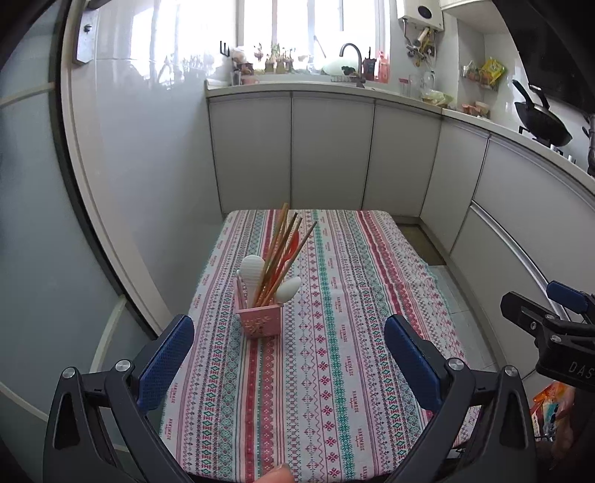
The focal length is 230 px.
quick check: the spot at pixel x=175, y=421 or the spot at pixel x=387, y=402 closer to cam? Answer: spot at pixel x=175, y=421
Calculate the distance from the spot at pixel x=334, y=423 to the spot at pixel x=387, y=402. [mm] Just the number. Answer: 101
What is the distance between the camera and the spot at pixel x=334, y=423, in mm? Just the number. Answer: 284
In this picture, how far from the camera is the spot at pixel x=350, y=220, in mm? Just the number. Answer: 749
